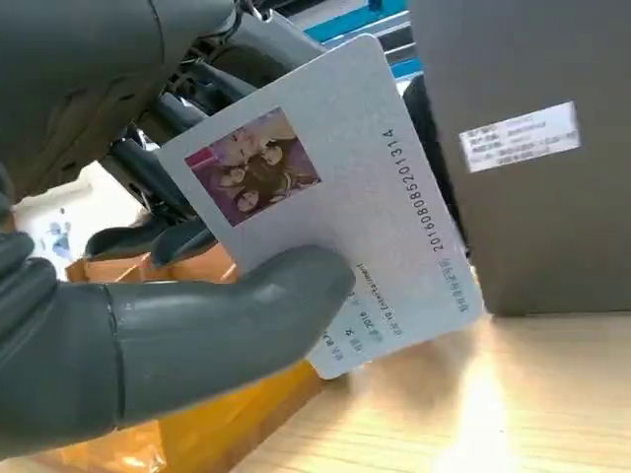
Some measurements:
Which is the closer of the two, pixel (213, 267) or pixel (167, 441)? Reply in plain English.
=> Pixel (167, 441) is in front.
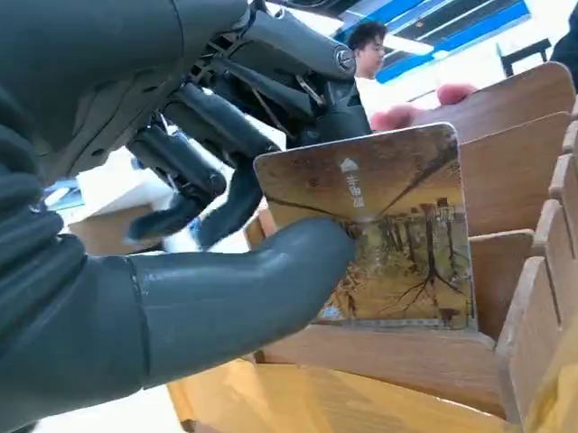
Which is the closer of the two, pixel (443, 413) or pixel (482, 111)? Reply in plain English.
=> Pixel (443, 413) is in front.
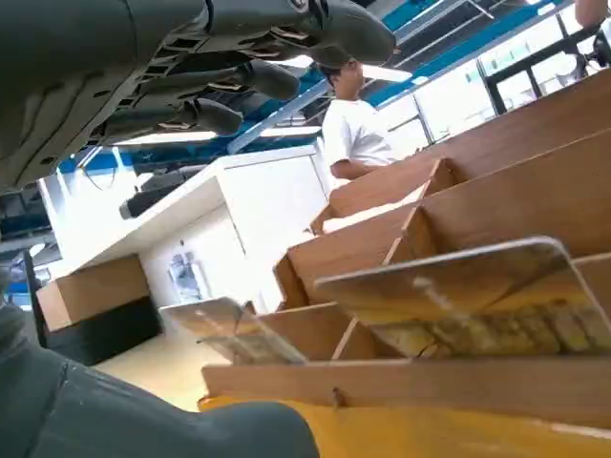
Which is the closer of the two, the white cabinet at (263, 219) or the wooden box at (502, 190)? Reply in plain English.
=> The wooden box is in front.
